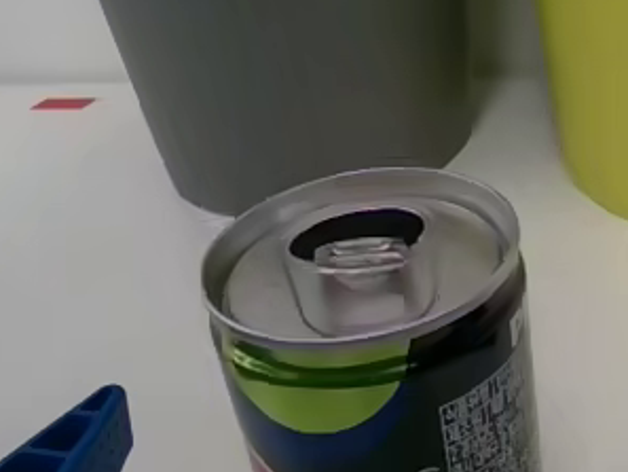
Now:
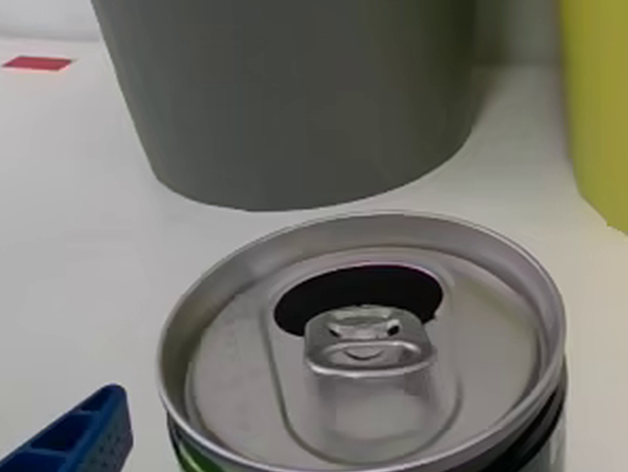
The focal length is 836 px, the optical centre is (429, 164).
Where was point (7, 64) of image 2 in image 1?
[36, 106]
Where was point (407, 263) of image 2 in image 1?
[395, 206]
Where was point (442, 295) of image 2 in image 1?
[424, 225]
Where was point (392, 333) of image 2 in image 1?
[382, 251]
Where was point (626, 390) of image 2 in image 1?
[617, 346]
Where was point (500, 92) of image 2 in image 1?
[496, 98]
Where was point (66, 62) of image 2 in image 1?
[90, 100]
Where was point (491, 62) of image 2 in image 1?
[488, 72]
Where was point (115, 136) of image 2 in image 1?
[141, 163]
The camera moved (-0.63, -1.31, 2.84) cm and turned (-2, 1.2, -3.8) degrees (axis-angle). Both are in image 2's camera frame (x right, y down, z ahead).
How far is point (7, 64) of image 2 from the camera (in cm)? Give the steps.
Same point in image 1: (36, 106)
Lens distortion: small
With the camera's turn undone = (36, 106) rotated by (2, -1.2, 3.8) degrees = (19, 49)
Shift in y = 49 − 64 = -15 px
Pixels from centre = 49 − 164 = -115 px
Depth = (focal length × move down − pixels from centre × move ahead) ÷ shift = (836 × (-1.31) − (-115) × 2.84) ÷ (-15) = (-1095.16 − (-326.6)) ÷ (-15) = -768.56 ÷ (-15) = 51.2 cm
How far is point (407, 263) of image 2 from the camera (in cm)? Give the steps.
Same point in image 1: (395, 206)
Lens distortion: small
With the camera's turn undone = (395, 206) rotated by (2, -1.2, 3.8) degrees = (376, 174)
Shift in y = 174 − 263 = -89 px
Pixels from centre = 174 − 164 = 10 px
Depth = (focal length × move down − pixels from centre × move ahead) ÷ shift = (836 × (-1.31) − 10 × 2.84) ÷ (-89) = (-1095.16 − 28.4) ÷ (-89) = -1123.56 ÷ (-89) = 12.6 cm
